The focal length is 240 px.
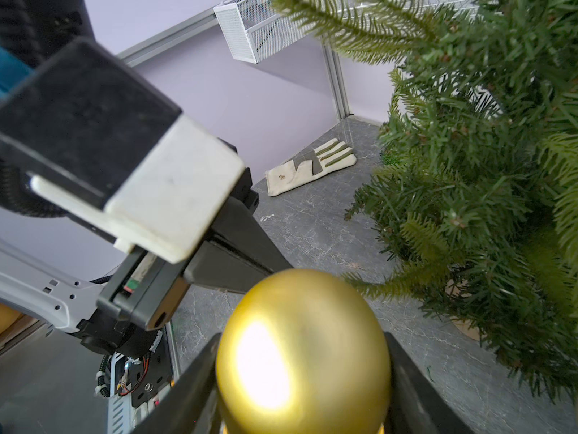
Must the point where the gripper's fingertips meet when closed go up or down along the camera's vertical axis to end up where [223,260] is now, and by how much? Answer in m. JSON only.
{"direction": "up", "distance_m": 0.029}

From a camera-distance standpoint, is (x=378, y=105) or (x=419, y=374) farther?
(x=378, y=105)

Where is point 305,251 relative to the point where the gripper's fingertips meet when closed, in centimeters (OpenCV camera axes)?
(3.0, 1.8, 41.0)

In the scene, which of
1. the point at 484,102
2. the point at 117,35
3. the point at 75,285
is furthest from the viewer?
the point at 117,35

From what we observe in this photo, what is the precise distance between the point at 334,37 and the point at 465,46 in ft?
0.21

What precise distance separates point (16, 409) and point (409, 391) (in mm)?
792

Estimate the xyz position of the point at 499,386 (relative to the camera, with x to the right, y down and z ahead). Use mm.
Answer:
(243, 182, 274)

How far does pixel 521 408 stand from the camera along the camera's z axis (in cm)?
25.7

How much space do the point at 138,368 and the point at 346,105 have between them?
0.84 m

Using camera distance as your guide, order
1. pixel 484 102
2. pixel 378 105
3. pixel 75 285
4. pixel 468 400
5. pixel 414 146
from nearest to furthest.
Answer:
1. pixel 414 146
2. pixel 484 102
3. pixel 468 400
4. pixel 75 285
5. pixel 378 105

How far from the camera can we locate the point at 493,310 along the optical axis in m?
0.15

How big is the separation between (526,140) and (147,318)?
23.3cm

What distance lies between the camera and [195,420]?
65 millimetres

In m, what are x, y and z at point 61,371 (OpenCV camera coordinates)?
(-0.477, 0.303, 0.541)

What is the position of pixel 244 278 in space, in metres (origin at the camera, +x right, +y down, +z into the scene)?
(-0.022, 0.028, 0.124)

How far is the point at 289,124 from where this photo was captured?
29.84 inches

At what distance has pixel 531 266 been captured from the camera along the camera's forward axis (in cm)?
17.8

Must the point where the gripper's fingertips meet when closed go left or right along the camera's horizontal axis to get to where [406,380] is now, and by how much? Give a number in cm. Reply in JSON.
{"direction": "right", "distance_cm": 3.1}

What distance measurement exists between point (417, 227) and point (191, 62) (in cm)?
63.3

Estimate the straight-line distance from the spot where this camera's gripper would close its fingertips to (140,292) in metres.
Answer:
0.07

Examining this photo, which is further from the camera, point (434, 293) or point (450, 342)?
point (450, 342)

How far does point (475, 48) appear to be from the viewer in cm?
9.8

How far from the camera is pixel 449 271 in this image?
183mm

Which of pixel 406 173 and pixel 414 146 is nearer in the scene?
pixel 414 146

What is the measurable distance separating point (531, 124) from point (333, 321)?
0.599ft

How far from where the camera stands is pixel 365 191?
18.6 centimetres

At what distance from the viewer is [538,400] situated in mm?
255
